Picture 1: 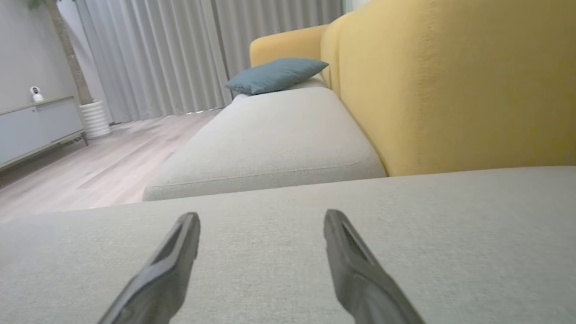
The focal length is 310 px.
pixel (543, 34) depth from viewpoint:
49.2 centimeters
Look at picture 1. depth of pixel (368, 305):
7.3 centimeters
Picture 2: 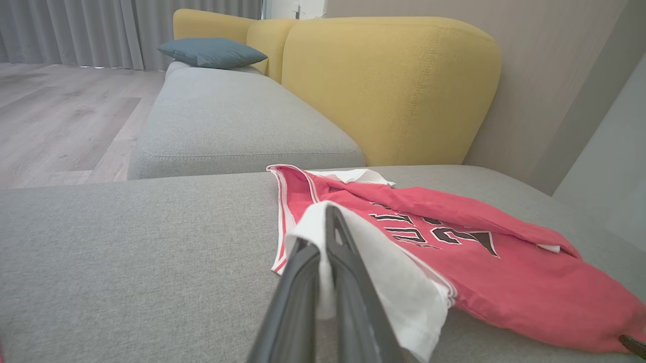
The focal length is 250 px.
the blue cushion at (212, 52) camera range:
135.6 centimeters
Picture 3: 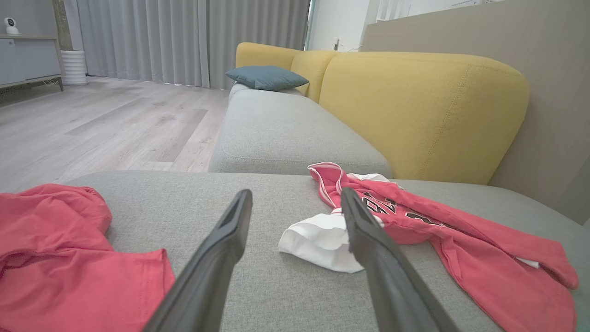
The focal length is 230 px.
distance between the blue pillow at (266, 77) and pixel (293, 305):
160.9 centimeters
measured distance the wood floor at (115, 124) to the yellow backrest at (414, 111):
185.7 centimeters
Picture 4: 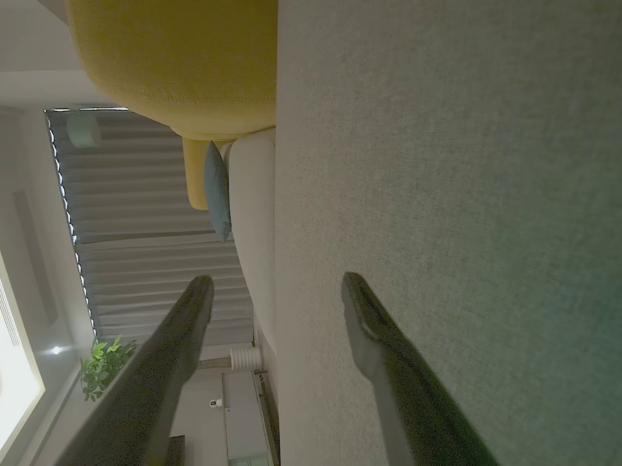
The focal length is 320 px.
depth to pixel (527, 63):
10.3 centimeters
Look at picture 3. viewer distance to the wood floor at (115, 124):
154.8 centimeters
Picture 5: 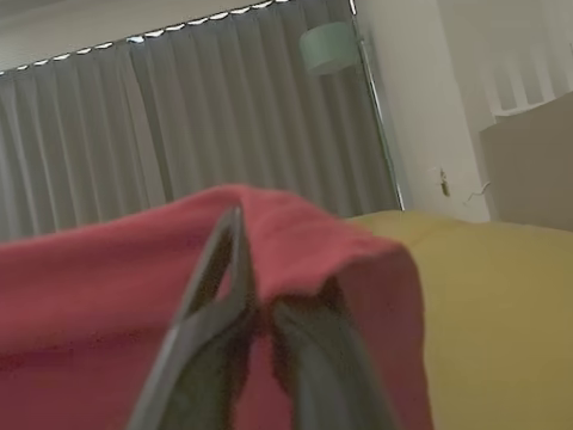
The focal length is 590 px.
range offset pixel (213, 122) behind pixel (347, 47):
60.9 centimeters
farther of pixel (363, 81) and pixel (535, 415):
pixel (363, 81)
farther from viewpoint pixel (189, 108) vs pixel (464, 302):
pixel (189, 108)
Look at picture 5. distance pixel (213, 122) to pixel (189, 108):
18.1 centimeters
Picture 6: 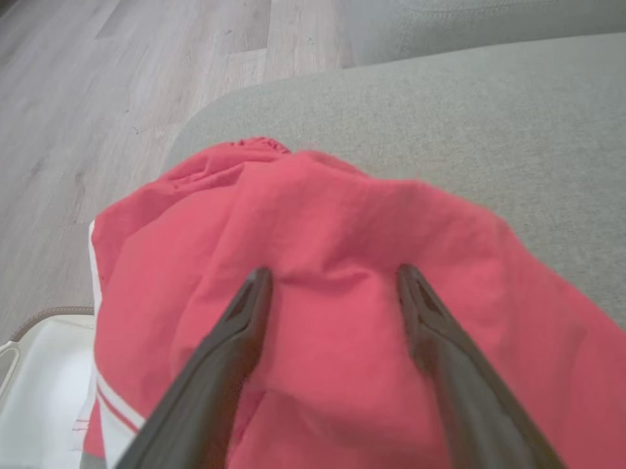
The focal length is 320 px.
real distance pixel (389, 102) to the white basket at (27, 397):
63.2 centimeters
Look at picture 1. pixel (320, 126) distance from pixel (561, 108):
47.4 centimeters
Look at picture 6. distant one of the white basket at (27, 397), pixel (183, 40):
pixel (183, 40)
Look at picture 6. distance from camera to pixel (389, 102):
26.1 centimeters
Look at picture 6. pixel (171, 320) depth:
11.6 centimeters
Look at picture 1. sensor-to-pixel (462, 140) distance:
55.2 centimeters
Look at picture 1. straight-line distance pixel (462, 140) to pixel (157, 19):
385.9 centimeters
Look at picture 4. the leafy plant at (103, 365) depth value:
304.0 centimeters
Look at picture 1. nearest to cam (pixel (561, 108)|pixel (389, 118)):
pixel (561, 108)
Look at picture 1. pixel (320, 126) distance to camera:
85.0 centimeters
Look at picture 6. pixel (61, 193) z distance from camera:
85.8 centimeters
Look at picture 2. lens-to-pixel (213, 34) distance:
221.5 centimeters
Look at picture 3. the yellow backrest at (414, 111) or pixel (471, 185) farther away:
the yellow backrest at (414, 111)
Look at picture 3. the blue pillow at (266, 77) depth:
158.0 centimeters
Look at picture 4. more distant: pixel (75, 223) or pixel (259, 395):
pixel (75, 223)
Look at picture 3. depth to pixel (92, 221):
23.0 centimeters
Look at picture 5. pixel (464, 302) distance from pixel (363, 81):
296.9 centimeters
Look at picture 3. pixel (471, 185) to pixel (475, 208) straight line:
19.0 centimeters
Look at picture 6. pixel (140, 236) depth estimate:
15.5 centimeters
